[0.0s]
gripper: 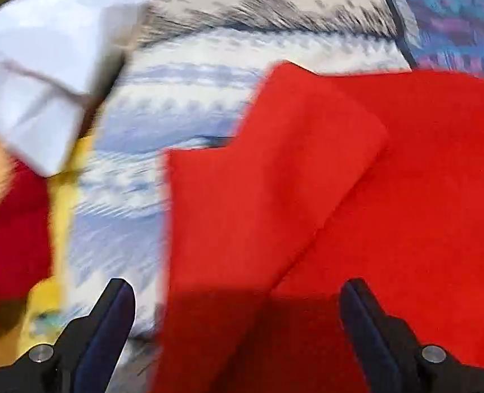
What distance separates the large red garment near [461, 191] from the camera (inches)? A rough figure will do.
6
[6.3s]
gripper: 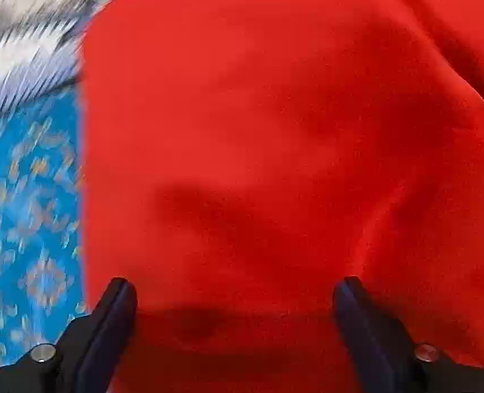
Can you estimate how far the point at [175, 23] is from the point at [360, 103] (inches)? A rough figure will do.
4
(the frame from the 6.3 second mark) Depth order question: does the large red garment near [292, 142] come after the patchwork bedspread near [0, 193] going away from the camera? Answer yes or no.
no
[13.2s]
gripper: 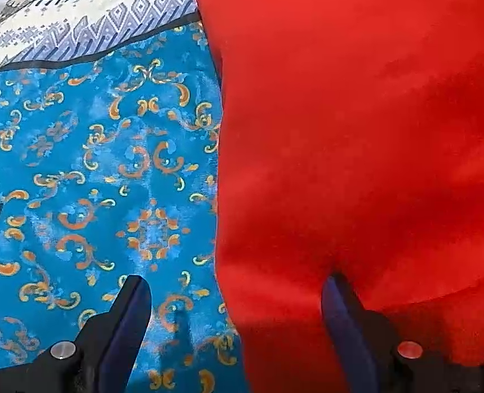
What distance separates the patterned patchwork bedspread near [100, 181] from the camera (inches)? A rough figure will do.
7
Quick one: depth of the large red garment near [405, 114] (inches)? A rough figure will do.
4
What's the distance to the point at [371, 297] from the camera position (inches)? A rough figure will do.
4
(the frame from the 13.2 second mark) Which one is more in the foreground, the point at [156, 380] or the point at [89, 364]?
point at [89, 364]
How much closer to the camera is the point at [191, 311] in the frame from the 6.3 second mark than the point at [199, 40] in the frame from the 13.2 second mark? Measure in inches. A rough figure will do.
3
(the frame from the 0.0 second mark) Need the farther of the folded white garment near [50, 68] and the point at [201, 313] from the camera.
folded white garment near [50, 68]
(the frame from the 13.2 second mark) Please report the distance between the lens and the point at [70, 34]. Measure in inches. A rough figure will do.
9
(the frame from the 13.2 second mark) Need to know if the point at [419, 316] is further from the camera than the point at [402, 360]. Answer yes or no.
yes
